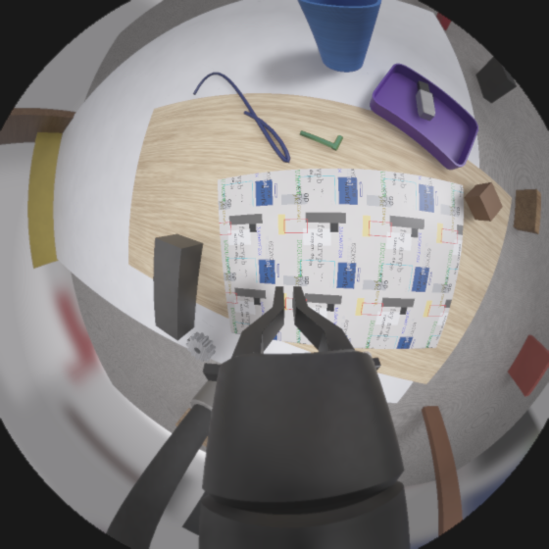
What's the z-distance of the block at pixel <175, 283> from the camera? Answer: Approximately 21.8 cm.
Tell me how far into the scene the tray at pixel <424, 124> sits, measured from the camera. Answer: Approximately 11.9 cm.
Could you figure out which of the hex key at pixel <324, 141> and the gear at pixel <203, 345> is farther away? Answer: The gear.
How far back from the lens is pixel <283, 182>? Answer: Approximately 19.1 cm.
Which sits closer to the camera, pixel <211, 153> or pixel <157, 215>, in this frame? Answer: Pixel <211, 153>.
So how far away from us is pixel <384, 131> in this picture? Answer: Approximately 14.1 cm.
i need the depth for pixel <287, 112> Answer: Approximately 16.4 cm.
